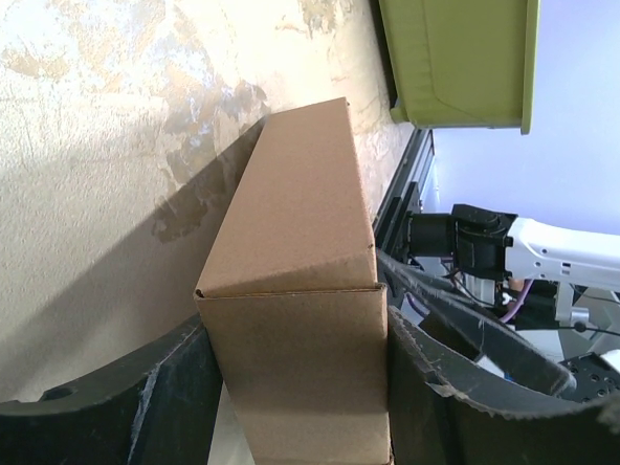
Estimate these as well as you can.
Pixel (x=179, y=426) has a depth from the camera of 3.7 inches.
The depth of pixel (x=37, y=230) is 5.5 inches.
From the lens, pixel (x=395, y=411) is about 4.3 inches away.
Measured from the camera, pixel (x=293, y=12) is 11.8 inches away.
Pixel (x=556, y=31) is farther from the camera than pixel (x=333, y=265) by 20.2 inches.
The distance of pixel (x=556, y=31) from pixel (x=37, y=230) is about 29.1 inches.
